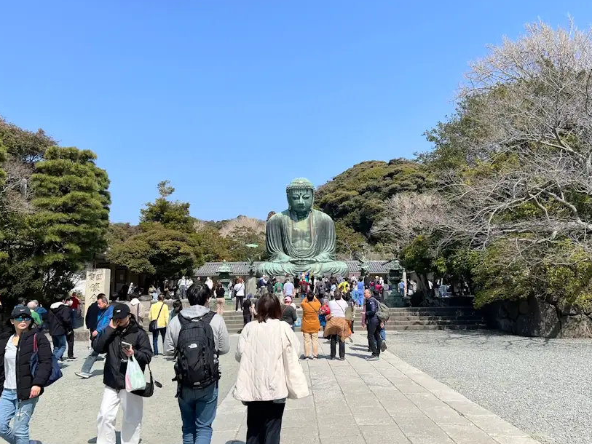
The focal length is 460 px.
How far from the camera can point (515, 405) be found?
524 centimetres

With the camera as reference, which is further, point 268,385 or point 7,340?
point 7,340

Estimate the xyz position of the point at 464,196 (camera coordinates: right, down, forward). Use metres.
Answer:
(5.37, -0.79, 14.34)

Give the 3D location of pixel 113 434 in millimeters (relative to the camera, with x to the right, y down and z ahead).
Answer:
(-1476, 1730, 3704)

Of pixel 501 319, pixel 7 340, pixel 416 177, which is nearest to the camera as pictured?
pixel 7 340

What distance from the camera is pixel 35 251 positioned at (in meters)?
16.3

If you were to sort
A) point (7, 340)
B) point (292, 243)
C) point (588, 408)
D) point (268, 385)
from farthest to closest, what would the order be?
point (292, 243) → point (588, 408) → point (7, 340) → point (268, 385)

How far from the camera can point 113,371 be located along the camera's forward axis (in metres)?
3.65

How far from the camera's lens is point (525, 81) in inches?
614

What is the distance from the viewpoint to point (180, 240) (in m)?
26.4

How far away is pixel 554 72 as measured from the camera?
13.8 m

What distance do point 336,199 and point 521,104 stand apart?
107 ft

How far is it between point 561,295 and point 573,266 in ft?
2.79

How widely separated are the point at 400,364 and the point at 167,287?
63.2ft

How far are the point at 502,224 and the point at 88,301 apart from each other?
1231 cm

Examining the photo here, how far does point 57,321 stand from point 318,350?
495 centimetres

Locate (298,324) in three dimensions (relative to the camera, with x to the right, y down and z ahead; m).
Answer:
(0.09, 2.92, 12.94)

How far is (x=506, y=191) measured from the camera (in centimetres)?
1285

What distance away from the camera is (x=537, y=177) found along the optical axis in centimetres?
1170

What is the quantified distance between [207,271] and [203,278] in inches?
44.7

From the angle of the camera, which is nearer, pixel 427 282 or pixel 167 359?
pixel 167 359

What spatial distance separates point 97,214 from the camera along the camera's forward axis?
18130 millimetres

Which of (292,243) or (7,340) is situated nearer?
(7,340)
